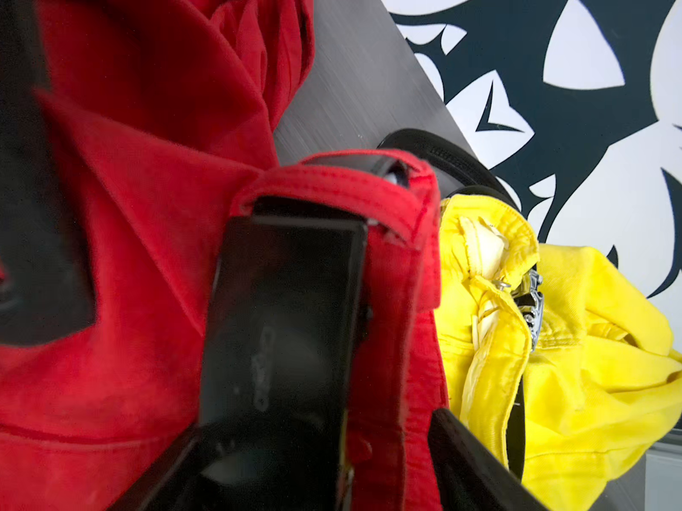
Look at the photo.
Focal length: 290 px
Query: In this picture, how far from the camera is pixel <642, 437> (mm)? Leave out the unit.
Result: 284
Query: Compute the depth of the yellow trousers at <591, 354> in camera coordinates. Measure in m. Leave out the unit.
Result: 0.295
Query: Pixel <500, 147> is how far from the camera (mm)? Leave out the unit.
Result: 464
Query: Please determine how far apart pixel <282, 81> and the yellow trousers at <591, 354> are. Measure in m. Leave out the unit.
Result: 0.384
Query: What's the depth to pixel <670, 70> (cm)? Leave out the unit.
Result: 32.9
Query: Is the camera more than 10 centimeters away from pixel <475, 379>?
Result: yes
